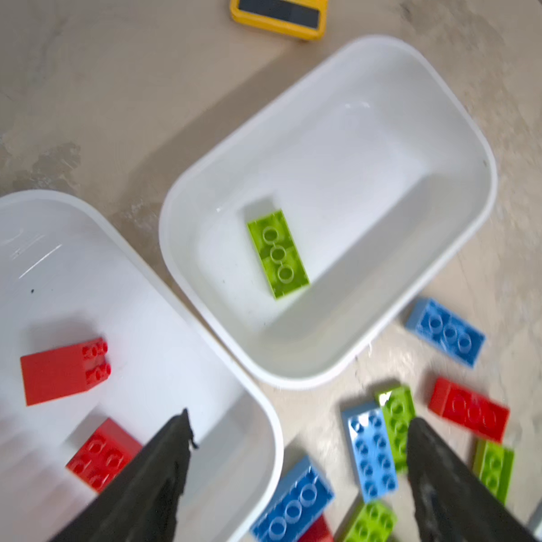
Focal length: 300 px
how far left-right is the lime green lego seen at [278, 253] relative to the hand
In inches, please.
left by 0.6
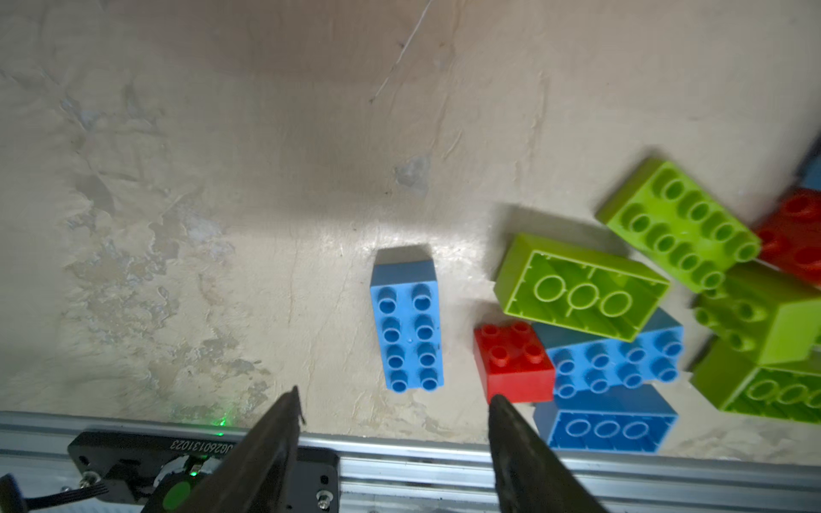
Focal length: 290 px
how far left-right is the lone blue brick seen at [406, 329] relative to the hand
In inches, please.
right by 0.3
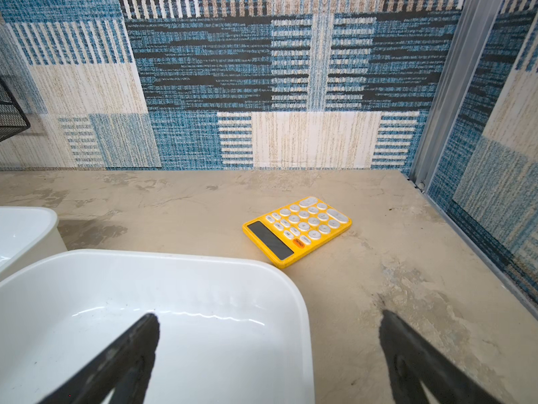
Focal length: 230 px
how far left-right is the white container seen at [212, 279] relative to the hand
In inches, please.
left by 1.9
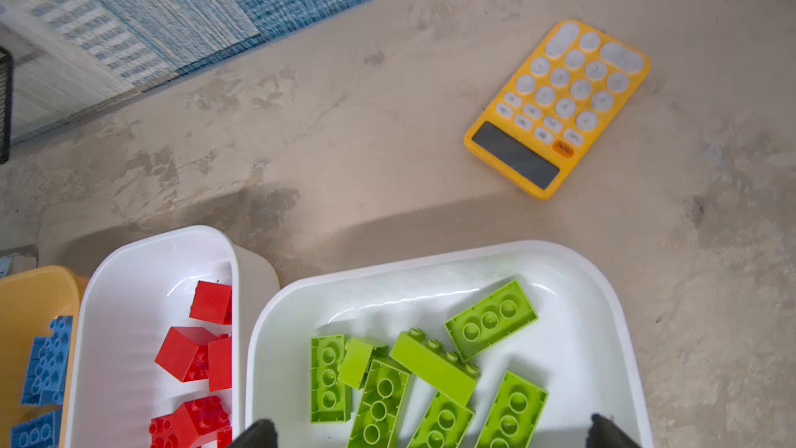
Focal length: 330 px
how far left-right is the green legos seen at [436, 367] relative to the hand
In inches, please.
right by 0.2
